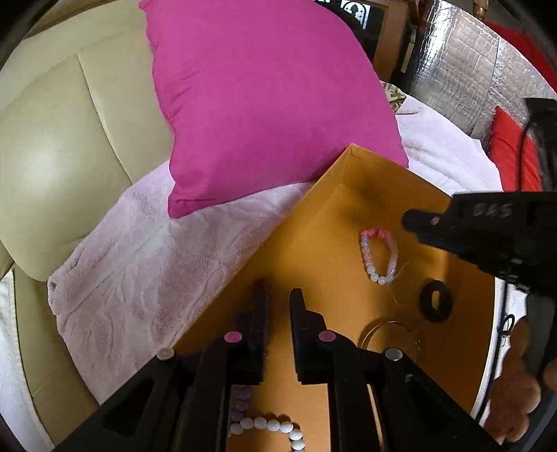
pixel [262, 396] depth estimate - 11.7 cm
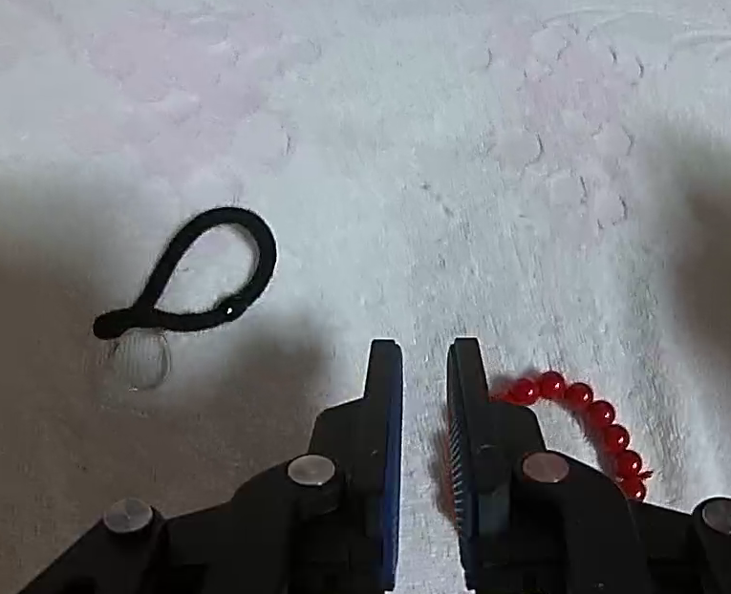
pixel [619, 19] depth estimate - 29.3 cm
